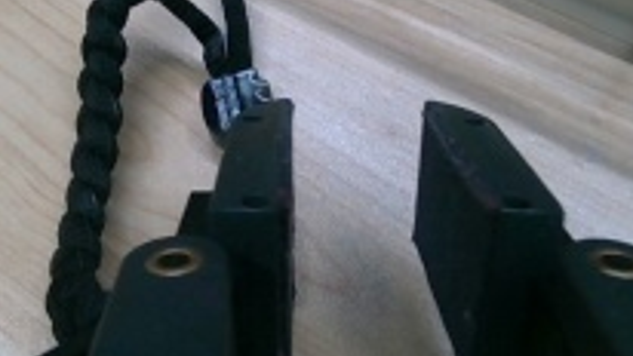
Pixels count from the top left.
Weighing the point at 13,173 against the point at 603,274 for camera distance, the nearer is the point at 603,274.
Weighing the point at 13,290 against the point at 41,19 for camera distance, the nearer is the point at 13,290.
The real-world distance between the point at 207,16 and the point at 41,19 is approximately 4.0cm.
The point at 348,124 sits 13.7cm from the camera.
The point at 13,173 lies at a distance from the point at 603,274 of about 11.4cm.
